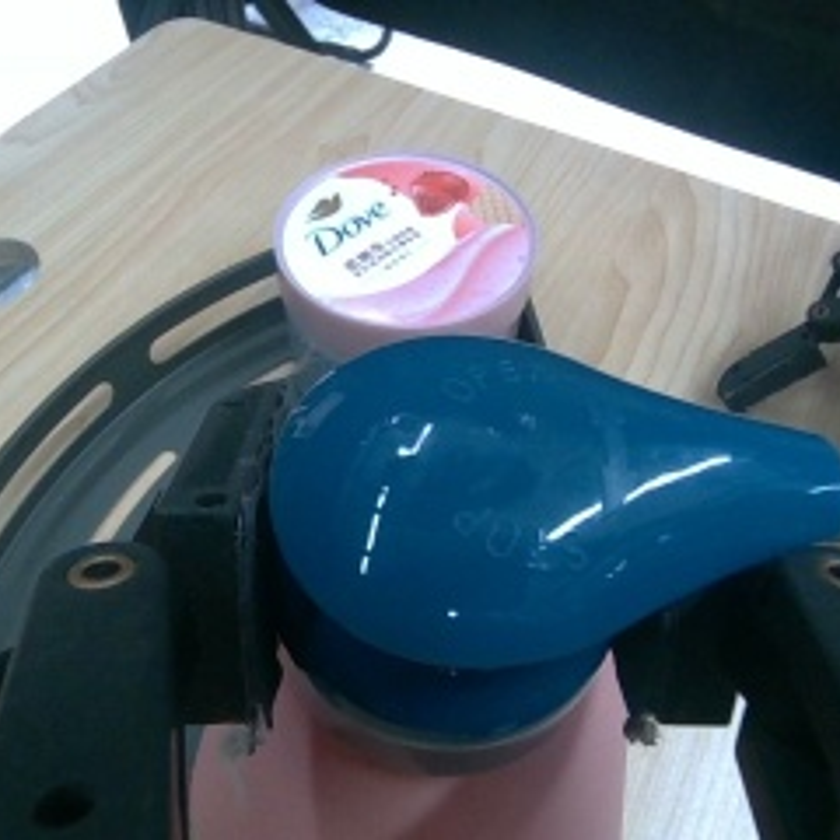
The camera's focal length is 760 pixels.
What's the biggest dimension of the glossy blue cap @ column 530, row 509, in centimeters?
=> 4.9
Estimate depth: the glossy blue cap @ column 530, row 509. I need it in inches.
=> 2.9
